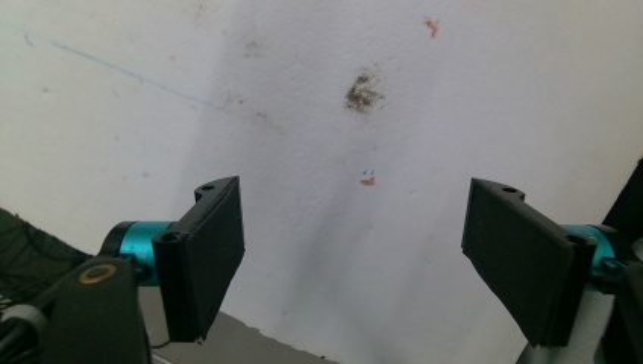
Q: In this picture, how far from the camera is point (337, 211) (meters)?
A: Roughly 0.215 meters from the viewpoint.
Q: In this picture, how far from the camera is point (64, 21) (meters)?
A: Roughly 0.215 meters from the viewpoint.
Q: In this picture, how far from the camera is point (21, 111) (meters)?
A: Roughly 0.228 meters from the viewpoint.
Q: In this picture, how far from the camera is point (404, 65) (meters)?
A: Roughly 0.196 meters from the viewpoint.
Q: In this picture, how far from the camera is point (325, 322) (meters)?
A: Roughly 0.227 meters from the viewpoint.
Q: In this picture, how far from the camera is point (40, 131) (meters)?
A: Roughly 0.229 meters from the viewpoint.
